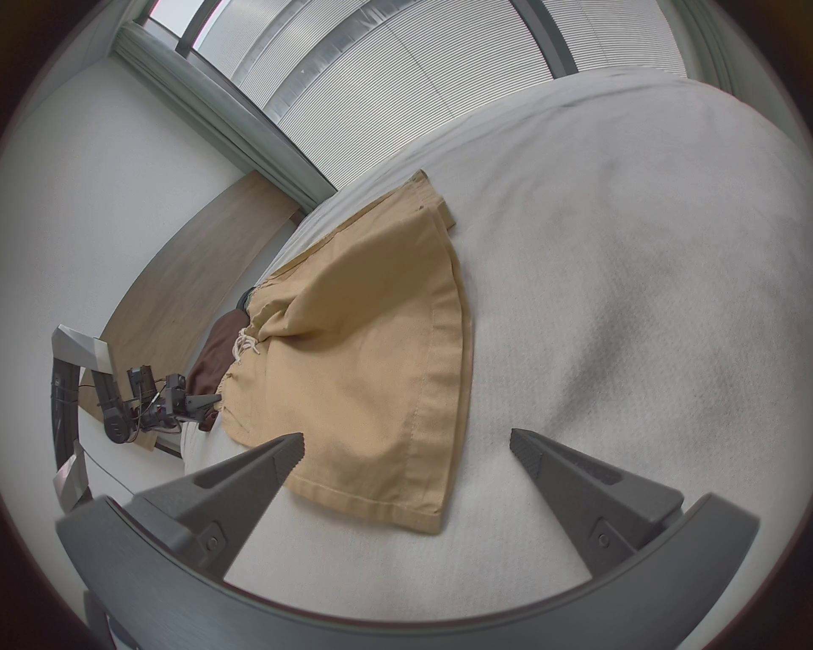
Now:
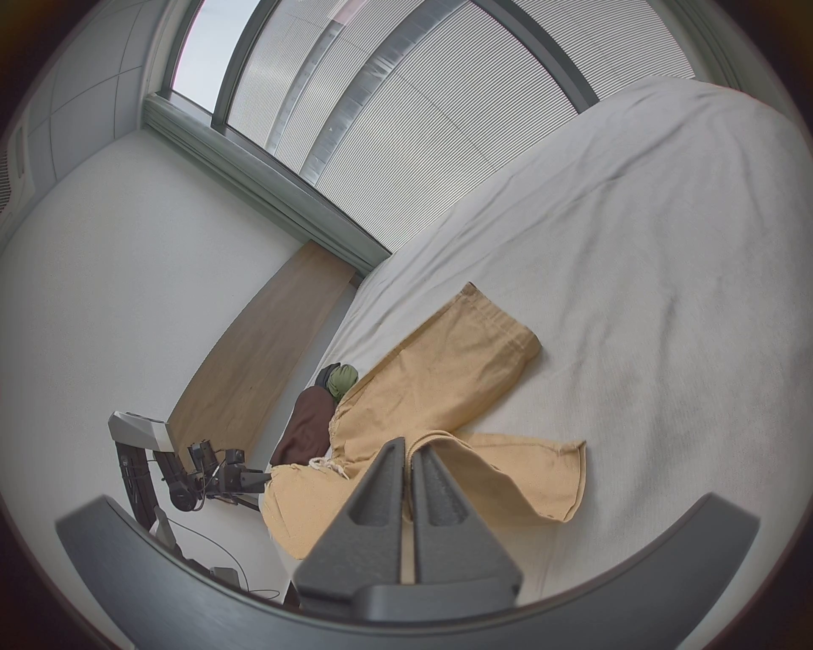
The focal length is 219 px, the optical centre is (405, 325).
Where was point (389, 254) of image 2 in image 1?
[336, 191]
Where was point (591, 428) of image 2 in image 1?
[515, 266]
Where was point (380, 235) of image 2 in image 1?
[331, 175]
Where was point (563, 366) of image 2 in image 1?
[481, 218]
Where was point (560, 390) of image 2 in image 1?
[475, 238]
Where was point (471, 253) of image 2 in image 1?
[410, 168]
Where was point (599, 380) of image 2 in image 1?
[525, 222]
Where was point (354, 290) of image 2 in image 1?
[294, 226]
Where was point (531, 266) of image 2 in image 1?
[464, 162]
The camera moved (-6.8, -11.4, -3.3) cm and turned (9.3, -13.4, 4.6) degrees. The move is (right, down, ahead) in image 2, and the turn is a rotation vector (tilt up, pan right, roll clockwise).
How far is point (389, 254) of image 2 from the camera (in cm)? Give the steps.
In image 1: (336, 191)
Lens distortion: too large to triangulate
Depth ≈ 139.0 cm
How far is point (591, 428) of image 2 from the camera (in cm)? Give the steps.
In image 1: (515, 266)
Lens distortion: too large to triangulate
Depth ≈ 14.5 cm
